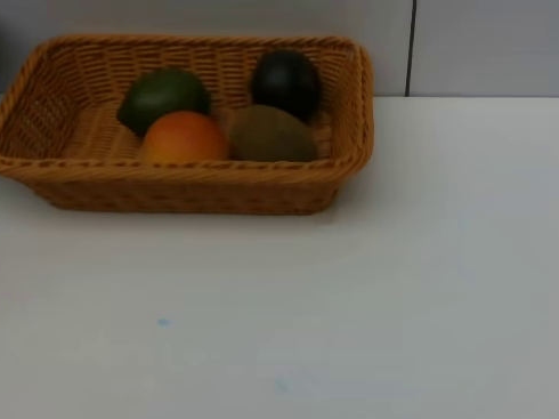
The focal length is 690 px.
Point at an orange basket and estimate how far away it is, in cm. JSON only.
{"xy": [54, 136], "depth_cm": 59.5}
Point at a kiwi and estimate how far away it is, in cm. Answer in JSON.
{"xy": [267, 134], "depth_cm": 52.4}
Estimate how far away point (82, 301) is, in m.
0.491
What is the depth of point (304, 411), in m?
0.426
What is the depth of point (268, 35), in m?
0.626
